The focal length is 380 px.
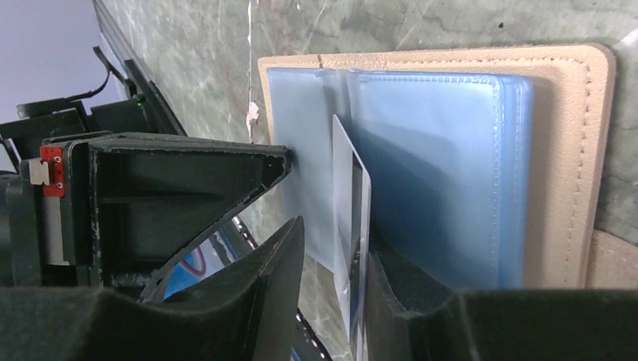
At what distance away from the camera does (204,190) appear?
0.581 feet

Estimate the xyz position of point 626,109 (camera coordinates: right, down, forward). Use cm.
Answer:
(6.0, -1.4, 6.9)

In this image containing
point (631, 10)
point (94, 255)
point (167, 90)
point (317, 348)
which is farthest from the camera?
point (167, 90)

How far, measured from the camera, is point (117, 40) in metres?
0.577

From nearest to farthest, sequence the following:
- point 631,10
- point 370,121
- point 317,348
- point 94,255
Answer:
1. point 631,10
2. point 370,121
3. point 94,255
4. point 317,348

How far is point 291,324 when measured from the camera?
117 mm

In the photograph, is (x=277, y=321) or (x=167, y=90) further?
(x=167, y=90)

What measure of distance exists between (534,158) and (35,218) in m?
0.175

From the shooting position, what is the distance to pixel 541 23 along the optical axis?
0.077 metres

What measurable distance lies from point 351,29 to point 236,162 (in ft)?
0.262

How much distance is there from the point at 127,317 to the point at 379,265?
6.6cm

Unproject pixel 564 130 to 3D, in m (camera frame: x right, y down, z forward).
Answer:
(0.053, -0.011, 0.078)

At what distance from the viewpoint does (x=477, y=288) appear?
104 millimetres

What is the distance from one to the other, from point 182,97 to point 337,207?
261 mm

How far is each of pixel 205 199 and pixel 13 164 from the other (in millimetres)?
323

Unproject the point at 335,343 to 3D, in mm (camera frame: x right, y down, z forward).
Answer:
(11, 105, 243)

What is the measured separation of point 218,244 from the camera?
0.427 metres

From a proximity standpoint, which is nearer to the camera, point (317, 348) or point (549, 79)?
point (549, 79)

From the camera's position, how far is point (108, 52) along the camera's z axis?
65.3cm

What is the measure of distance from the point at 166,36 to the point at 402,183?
0.298 m

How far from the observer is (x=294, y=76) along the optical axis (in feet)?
0.530

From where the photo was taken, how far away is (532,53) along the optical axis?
7.9 cm
